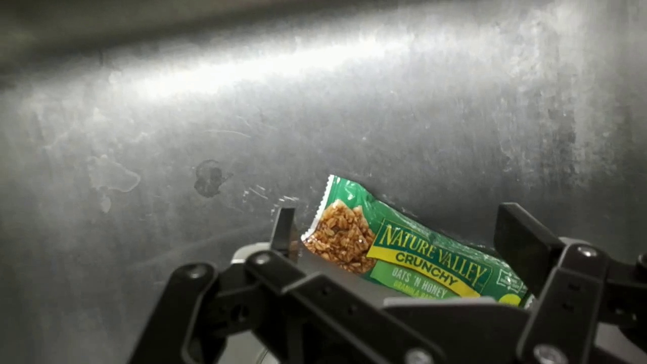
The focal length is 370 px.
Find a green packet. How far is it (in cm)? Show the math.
Location: (360, 235)
Edge pixels: (399, 291), (431, 230)
Apparent span = √((431 - 399)² + (291 - 230)²) = 69 px
Physical span ≈ 3.9 cm
Distance = focal length × physical span / apparent span = 370 × 3.9 / 69 = 20.9 cm
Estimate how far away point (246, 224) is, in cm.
24.0
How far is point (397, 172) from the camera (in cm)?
22.4
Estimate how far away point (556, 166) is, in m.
0.211
